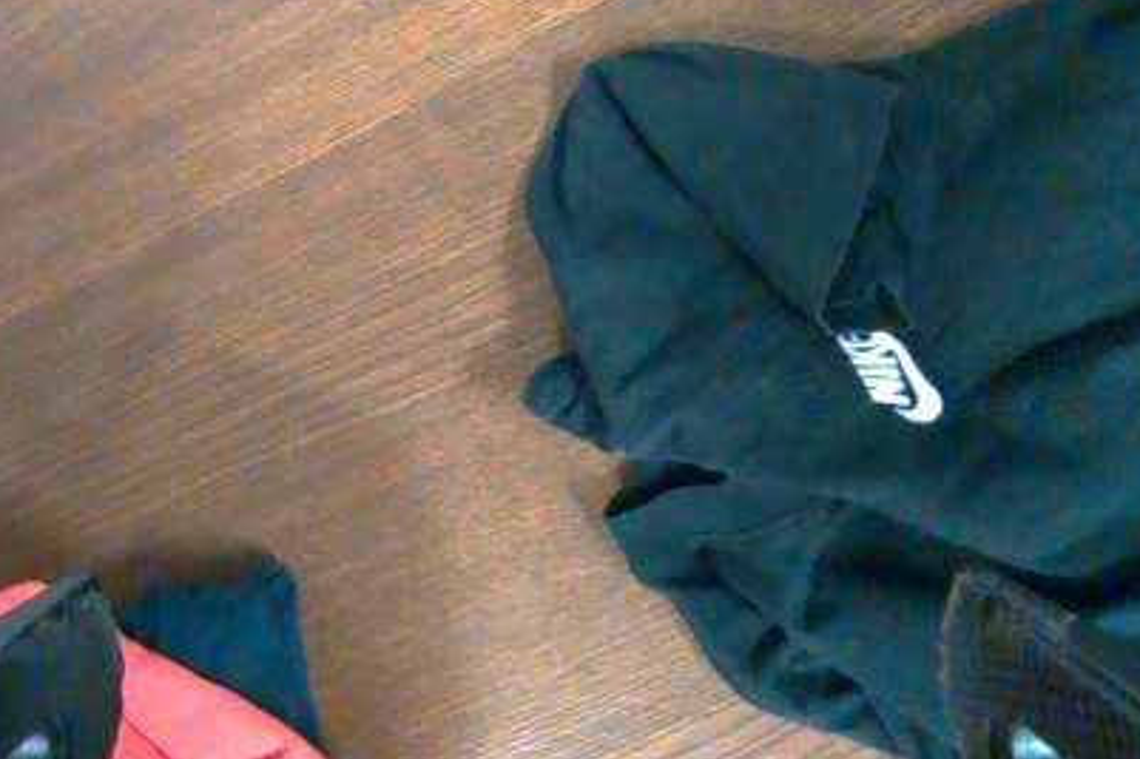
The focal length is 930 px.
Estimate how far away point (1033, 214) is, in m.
0.30
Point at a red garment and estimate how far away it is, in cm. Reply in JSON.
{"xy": [208, 751], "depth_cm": 28.7}
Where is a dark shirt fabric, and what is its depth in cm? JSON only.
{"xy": [223, 629], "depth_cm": 31.3}
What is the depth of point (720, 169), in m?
0.32
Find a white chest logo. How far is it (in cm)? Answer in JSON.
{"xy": [885, 365], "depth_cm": 30.1}
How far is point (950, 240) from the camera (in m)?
0.30
